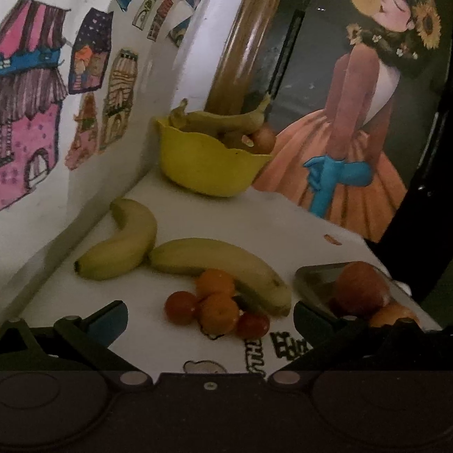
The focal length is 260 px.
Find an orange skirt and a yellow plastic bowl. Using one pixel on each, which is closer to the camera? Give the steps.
Orange skirt: at (365, 211), depth ~ 82.8 cm
Yellow plastic bowl: at (197, 161), depth ~ 37.5 cm
Compare the depths: 37.5 < 82.8
Closer: yellow plastic bowl
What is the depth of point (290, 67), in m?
0.62
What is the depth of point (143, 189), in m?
0.38
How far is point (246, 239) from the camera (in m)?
0.35
